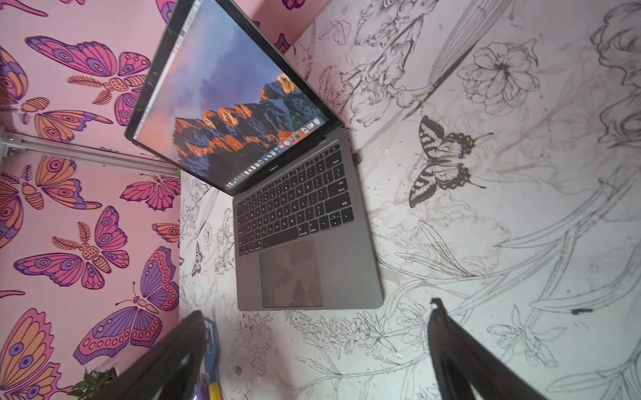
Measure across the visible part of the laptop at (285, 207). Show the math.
True size ≈ 35.2 cm
Endpoints: (167, 27), (351, 308)
Size in the image = √((351 - 167)² + (308 - 27)²) = 336 px
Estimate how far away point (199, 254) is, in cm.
59.8
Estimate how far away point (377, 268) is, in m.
0.25
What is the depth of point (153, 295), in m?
0.68
